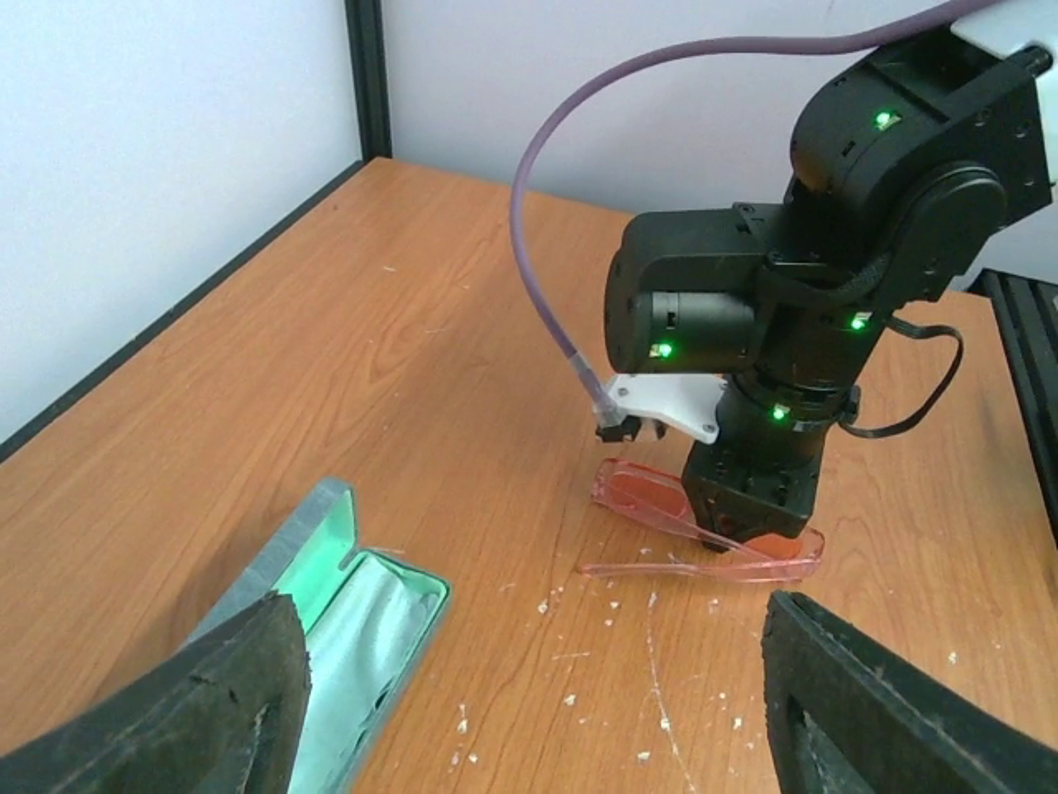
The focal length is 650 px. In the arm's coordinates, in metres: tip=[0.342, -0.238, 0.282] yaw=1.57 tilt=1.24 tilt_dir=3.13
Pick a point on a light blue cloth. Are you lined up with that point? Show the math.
Light blue cloth: at (356, 636)
Going straight down, the gripper lands: below the image
Gap right in the image ≈ -0.087 m
Gap up in the image ≈ 0.124 m
Image right, in the arm's axes = (cos(yaw), sin(yaw)) = (cos(1.57), sin(1.57)) = (0.001, 1.000)
Image up, in the arm's axes = (-sin(yaw), cos(yaw)) = (-1.000, 0.001)
Move = gap right × image right + gap up × image up = -0.087 × (0.001, 1.000) + 0.124 × (-1.000, 0.001) = (-0.124, -0.087) m
Target = tip + move = (0.342, -0.238) + (-0.124, -0.087) = (0.218, -0.325) m
Length of the move = √((-0.124)² + (-0.087)²) = 0.151 m
Lined up (within 0.02 m)? 0.151 ≥ 0.02, so no
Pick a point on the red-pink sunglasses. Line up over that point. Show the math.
Red-pink sunglasses: at (772, 571)
Going straight down, the gripper lands: below the image
Gap right in the image ≈ 0.166 m
Gap up in the image ≈ 0.176 m
Image right, in the arm's axes = (cos(yaw), sin(yaw)) = (cos(1.57), sin(1.57)) = (0.001, 1.000)
Image up, in the arm's axes = (-sin(yaw), cos(yaw)) = (-1.000, 0.001)
Move = gap right × image right + gap up × image up = 0.166 × (0.001, 1.000) + 0.176 × (-1.000, 0.001) = (-0.176, 0.166) m
Target = tip + move = (0.342, -0.238) + (-0.176, 0.166) = (0.166, -0.072) m
Length of the move = √((-0.176)² + 0.166²) = 0.242 m
Lined up already (within 0.02 m)? 0.242 ≥ 0.02, so no
